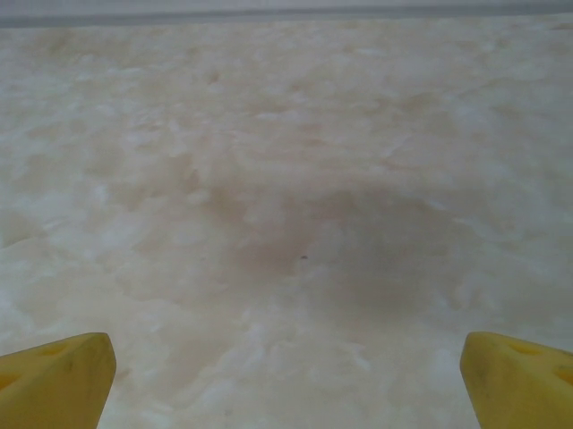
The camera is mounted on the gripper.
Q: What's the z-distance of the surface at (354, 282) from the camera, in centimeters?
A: 23.1 centimeters
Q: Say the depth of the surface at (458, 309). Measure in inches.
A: 8.6 inches
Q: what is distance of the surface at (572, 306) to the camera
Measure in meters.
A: 0.214 meters
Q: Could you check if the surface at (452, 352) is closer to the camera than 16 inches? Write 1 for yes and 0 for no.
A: 1
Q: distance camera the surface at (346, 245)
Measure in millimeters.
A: 244 millimeters
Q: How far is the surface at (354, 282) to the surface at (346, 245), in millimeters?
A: 27 millimeters
